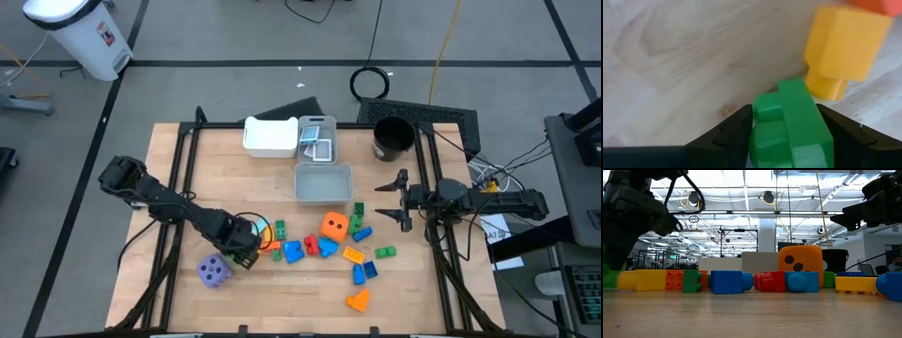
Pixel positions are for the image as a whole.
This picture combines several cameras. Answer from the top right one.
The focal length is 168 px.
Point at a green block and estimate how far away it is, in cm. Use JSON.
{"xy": [791, 128], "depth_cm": 7.8}
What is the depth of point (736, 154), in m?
0.070
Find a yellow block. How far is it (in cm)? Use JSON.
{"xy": [842, 50], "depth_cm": 10.7}
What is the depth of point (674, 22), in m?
0.120
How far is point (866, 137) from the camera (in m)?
0.062
